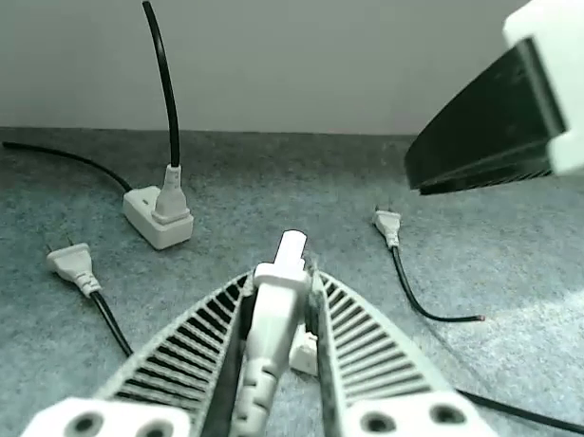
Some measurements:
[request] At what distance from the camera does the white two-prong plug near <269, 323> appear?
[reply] ~11.3cm.
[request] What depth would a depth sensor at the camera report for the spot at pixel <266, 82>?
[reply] ~44.8cm.
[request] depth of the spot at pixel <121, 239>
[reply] ~29.4cm.
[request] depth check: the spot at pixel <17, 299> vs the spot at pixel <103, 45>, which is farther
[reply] The spot at pixel <103, 45>.
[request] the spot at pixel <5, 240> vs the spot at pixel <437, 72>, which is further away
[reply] The spot at pixel <437, 72>.
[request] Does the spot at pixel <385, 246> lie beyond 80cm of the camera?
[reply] No.
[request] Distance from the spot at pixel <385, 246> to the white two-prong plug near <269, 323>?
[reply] ~26.0cm.
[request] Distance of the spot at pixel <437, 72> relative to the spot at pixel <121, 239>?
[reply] ~43.2cm.
